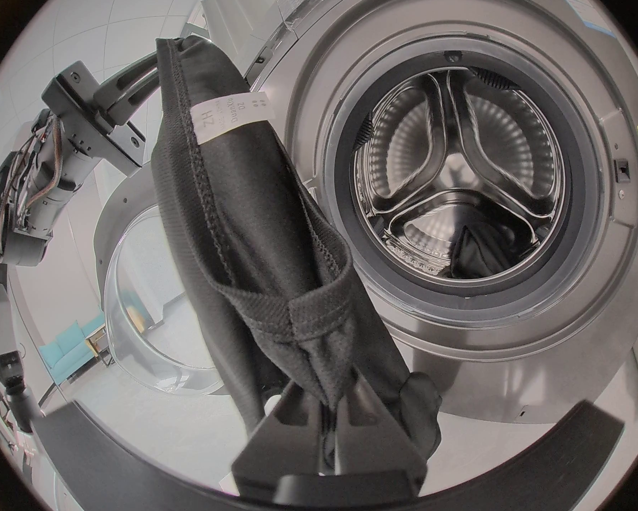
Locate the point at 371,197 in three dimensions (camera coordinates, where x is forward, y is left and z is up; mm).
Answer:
(520, -154, 172)

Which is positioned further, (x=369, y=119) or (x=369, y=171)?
(x=369, y=171)

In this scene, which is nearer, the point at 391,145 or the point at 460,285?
the point at 460,285

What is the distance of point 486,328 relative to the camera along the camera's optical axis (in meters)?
0.169

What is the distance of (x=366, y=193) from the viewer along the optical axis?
51.7 centimetres

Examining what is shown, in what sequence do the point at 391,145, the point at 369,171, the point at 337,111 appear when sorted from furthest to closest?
the point at 369,171, the point at 391,145, the point at 337,111

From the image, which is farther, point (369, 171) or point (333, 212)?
point (369, 171)

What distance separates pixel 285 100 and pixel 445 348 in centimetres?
42.4

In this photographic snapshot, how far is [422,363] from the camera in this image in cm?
25.9

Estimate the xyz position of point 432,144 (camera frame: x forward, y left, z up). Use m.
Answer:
(0.335, -0.251, 0.248)

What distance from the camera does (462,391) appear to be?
222 mm

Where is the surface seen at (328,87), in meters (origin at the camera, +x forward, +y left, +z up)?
(0.174, -0.009, 0.201)

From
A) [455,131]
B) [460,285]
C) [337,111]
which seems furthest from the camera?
[455,131]

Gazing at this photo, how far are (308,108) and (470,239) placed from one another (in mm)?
355

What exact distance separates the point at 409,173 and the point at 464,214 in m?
0.166

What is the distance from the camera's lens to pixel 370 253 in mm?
280

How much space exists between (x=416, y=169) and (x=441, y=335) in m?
0.372

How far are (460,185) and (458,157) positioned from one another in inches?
2.53

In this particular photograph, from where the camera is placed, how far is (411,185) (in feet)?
1.376

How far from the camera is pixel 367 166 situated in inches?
18.84

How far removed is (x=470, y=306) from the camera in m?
0.190

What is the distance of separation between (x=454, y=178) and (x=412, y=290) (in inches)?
11.48

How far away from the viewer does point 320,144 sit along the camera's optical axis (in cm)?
22.1
